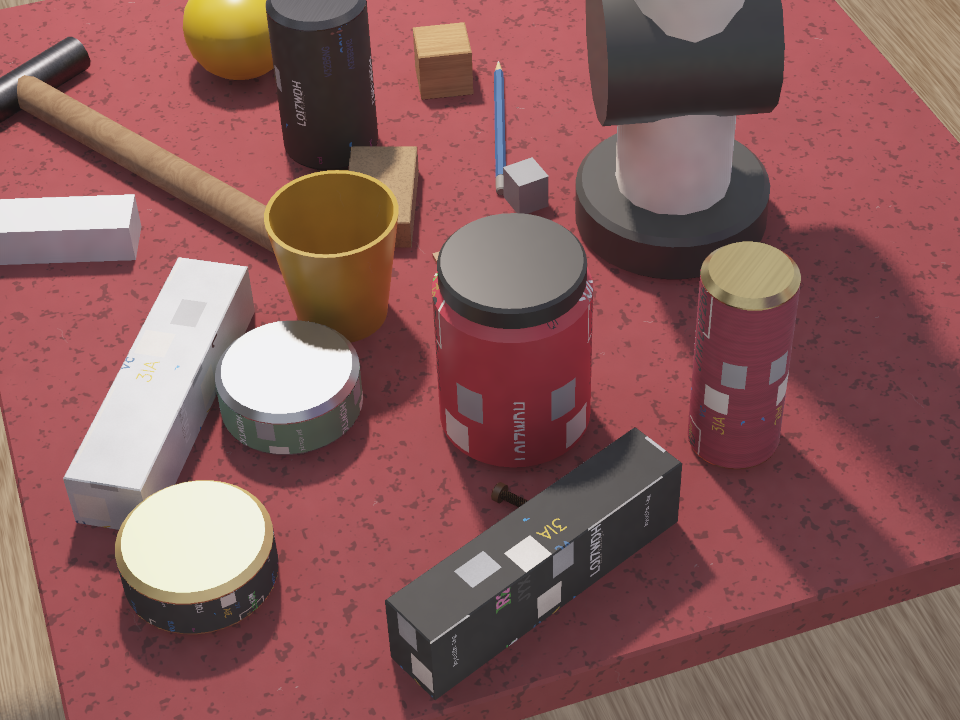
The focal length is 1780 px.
real distance the hammer at <121, 141> to the jar at <513, 339> (cm) = 39.9
the can at <323, 79> depth estimate (cm) = 116.5
the hammer at <121, 141> depth value (cm) = 121.4
deeper object, the jar at <513, 339> vs the surface at <400, 147> = surface at <400, 147>
3D dist the can at <323, 79> to the block at <526, 186> (cm) = 15.0
